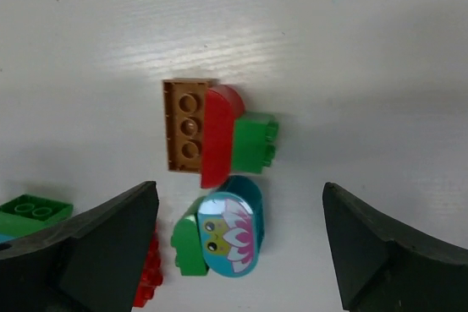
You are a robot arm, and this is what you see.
Query: What's the fingertip-to-target distance if the target is the green lego at (29, 214) in centimeters?
Result: 20
Query: What's the fingertip-to-target distance if the target is the red curved lego at (224, 105) in centimeters?
Result: 6
